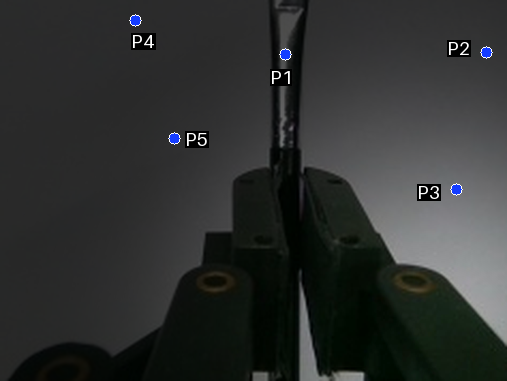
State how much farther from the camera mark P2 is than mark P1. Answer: Approximately 13.1 centimetres
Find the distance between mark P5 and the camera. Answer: Approximately 21.8 centimetres
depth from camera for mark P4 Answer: Approximately 24.8 centimetres
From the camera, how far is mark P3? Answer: Approximately 20.1 centimetres
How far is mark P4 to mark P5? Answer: Approximately 7.9 centimetres
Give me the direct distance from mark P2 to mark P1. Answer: Approximately 17.5 centimetres
